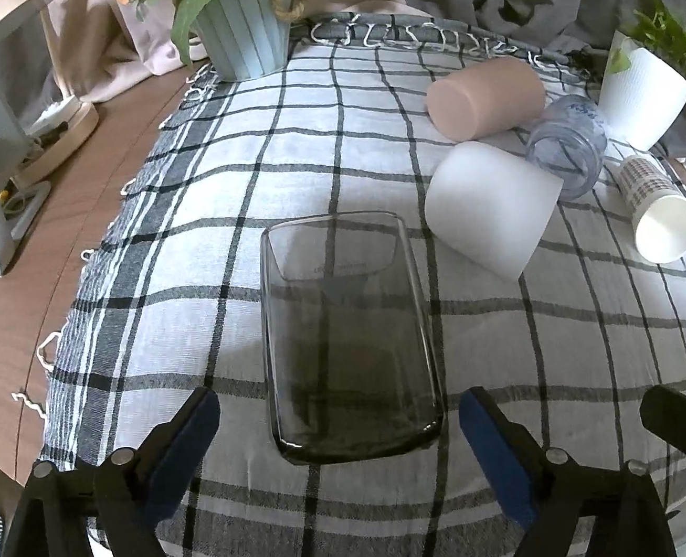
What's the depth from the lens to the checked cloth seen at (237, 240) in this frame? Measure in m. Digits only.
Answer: 0.195
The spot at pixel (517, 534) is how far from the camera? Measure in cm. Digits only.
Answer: 10.1
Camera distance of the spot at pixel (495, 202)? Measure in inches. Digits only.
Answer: 5.4
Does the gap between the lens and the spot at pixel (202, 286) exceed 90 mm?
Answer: yes
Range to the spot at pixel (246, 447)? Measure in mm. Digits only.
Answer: 131
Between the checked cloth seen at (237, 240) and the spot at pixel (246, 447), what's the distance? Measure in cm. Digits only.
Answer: 12.3
